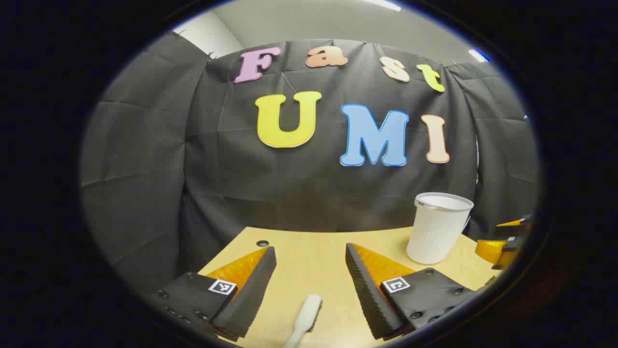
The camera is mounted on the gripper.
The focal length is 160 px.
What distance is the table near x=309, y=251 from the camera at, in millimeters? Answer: Roughly 548 millimeters from the viewpoint.
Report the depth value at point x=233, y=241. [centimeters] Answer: It's about 57.6 centimeters away.
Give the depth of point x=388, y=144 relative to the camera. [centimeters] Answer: Approximately 66.2 centimeters.
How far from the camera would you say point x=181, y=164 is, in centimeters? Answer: Roughly 73.6 centimeters.
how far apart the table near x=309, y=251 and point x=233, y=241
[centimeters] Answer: The distance is about 33.7 centimeters.
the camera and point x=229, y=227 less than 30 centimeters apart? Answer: No.
